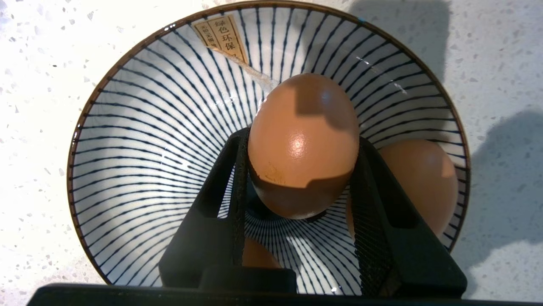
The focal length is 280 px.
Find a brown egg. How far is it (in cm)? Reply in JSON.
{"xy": [304, 128], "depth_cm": 9.4}
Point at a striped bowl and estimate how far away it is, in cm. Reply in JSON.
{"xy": [176, 97], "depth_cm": 12.5}
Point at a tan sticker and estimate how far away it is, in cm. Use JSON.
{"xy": [215, 30], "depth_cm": 10.6}
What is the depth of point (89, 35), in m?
0.126
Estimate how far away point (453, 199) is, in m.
0.117
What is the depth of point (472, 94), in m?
0.141
